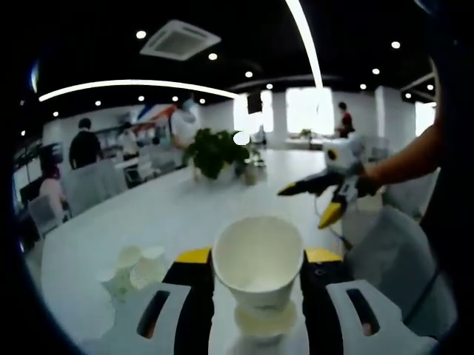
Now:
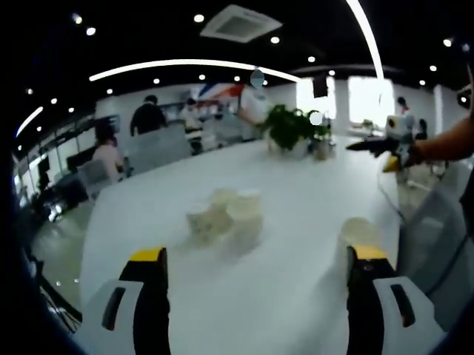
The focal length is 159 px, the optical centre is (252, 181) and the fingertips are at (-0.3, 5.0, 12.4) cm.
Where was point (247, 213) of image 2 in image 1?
[147, 278]
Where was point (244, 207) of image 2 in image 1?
[146, 271]
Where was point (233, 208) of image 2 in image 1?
[136, 273]
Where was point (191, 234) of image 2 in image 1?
[110, 296]
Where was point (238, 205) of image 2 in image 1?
[141, 269]
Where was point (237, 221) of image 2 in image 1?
[139, 289]
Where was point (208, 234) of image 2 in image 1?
[124, 298]
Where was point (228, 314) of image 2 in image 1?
out of view
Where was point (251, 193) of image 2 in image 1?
[153, 253]
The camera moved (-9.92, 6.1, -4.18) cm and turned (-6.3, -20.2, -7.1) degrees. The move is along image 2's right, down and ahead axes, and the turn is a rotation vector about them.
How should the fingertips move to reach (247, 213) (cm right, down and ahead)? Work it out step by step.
Match in image 1: (147, 278)
Lens distortion: too large to triangulate
Depth ≈ 27.9 cm
Right of the camera = (x − centre x) × depth / focal length = (247 − 252) × 27.9 / 159 = -0.9 cm
Down from the camera = (y − centre y) × depth / focal length = (213 − 181) × 27.9 / 159 = 5.6 cm
Offset = (right, down, depth) − fingertips = (-0.9, 5.6, 27.9) − (-0.3, 5.0, 12.4) = (-0.6, 0.6, 15.5) cm
Between the fingers? no
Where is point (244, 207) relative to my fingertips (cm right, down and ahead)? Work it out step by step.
Match in image 1: (146, 271)
Lens distortion: too large to triangulate
Depth ≈ 29.4 cm
Right of the camera = (x − centre x) × depth / focal length = (244 − 252) × 29.4 / 159 = -1.5 cm
Down from the camera = (y − centre y) × depth / focal length = (207 − 181) × 29.4 / 159 = 4.8 cm
Offset = (right, down, depth) − fingertips = (-1.5, 4.8, 29.4) − (-0.3, 5.0, 12.4) = (-1.2, -0.2, 17.0) cm
Between the fingers? no
